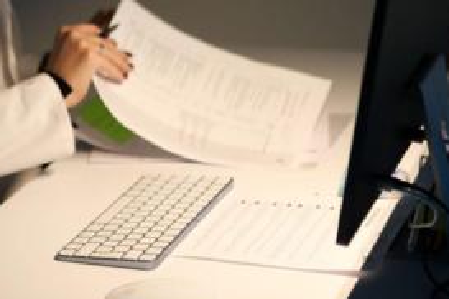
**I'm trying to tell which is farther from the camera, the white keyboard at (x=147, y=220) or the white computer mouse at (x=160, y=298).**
The white keyboard is further away.

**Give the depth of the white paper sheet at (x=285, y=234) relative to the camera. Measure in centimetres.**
About 140.6 centimetres from the camera.

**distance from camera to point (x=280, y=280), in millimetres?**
1317 millimetres.

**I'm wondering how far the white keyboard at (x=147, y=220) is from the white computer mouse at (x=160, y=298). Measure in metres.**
roughly 0.205 metres

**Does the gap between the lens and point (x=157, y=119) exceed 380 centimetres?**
No

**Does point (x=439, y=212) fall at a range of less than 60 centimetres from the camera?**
No

